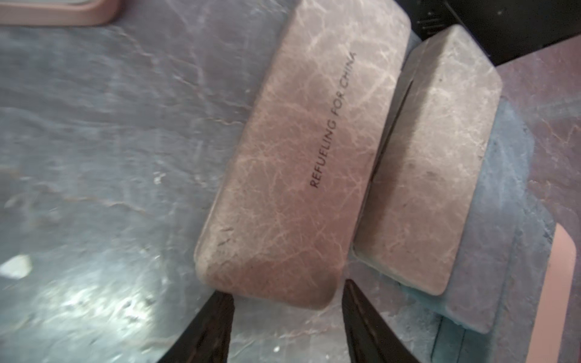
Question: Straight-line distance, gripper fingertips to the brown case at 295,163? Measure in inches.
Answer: The brown case at 295,163 is 2.2 in away.

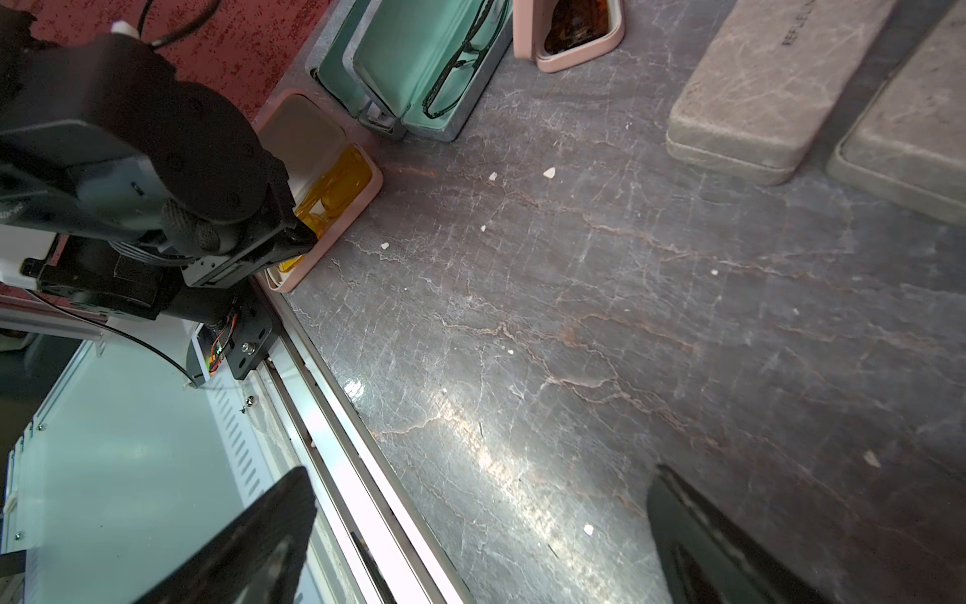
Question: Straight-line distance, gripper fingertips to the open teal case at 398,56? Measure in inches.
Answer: The open teal case at 398,56 is 13.4 in away.

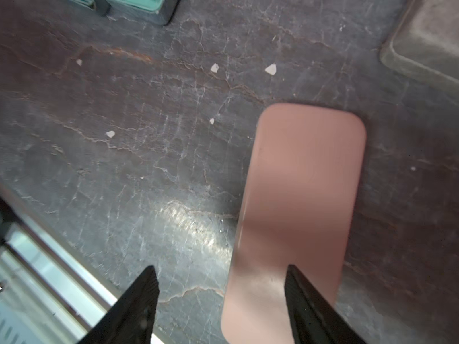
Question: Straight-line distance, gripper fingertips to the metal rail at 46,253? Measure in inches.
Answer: The metal rail at 46,253 is 8.4 in away.

